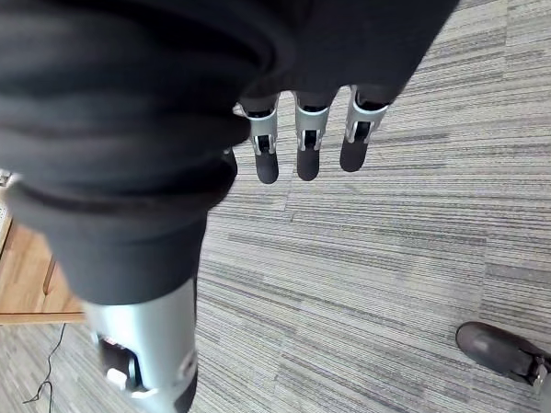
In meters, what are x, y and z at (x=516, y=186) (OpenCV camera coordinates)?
(0.421, -0.034, 0.528)

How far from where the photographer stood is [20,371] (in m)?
1.674

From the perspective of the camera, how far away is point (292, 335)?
2.197ft

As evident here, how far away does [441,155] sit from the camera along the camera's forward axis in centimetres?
60.3

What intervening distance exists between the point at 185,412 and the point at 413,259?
57.4 centimetres

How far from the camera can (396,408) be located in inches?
20.77

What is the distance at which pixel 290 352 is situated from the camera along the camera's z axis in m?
0.663

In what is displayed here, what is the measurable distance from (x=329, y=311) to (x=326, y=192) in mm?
280

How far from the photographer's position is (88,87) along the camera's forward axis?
4.5cm

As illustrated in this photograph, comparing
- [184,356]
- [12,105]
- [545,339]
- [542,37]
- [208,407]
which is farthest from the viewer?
[208,407]

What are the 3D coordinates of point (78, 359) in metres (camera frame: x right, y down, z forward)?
(-0.950, 0.737, 1.330)

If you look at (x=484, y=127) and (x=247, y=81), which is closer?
(x=247, y=81)

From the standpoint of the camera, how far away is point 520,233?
50.8 centimetres

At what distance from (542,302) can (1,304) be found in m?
1.390

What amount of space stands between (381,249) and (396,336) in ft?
0.558

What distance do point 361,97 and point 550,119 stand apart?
0.611 metres

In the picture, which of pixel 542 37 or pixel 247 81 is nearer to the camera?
pixel 247 81

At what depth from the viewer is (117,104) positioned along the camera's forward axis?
4.7 centimetres

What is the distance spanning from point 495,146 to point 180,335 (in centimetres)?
66.3

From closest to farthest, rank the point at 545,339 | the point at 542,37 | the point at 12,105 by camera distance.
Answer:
the point at 12,105 < the point at 545,339 < the point at 542,37

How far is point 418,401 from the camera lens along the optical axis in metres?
0.514

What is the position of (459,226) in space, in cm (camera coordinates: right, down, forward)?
(34.2, 3.9, 55.5)

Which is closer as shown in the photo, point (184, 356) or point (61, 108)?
point (61, 108)
